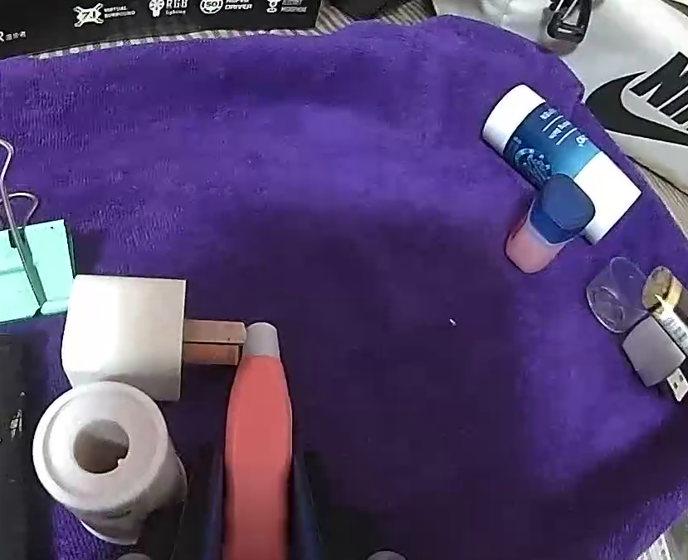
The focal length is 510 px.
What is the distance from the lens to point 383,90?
21.4 centimetres

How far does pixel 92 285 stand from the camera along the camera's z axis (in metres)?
0.111

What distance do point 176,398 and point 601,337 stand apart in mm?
167

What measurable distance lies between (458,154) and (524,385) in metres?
0.110

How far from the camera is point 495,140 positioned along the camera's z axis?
0.743ft

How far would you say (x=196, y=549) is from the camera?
0.254 ft

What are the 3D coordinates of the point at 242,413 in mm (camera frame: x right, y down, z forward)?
(-24, 33, 120)

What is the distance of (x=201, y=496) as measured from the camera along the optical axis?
0.094m

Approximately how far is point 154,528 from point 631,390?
0.184 m

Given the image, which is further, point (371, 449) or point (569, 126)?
point (569, 126)

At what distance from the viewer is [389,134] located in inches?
8.56

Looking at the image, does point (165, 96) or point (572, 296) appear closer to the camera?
point (165, 96)

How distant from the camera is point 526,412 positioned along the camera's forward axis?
160 mm

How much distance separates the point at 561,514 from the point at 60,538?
0.148 metres

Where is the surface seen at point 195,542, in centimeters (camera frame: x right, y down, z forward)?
(-2.5, 4.6, 7.9)

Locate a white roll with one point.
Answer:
[100, 454]

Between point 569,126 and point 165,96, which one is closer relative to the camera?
point 165,96

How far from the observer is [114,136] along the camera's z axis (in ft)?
0.551
